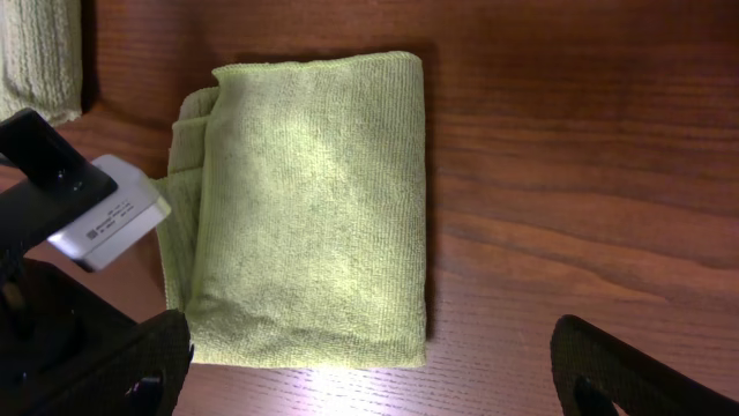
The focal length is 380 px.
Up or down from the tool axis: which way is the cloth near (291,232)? down
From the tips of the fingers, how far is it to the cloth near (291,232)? around 120 mm
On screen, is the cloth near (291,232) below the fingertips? no
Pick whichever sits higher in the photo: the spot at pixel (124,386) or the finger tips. the finger tips
